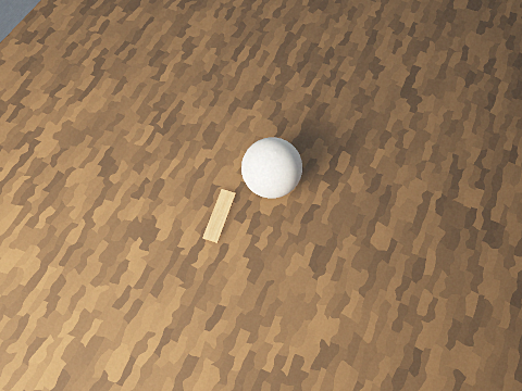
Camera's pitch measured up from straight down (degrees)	25°
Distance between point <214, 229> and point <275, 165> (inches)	4 inches
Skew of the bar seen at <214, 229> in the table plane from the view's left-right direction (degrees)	73°
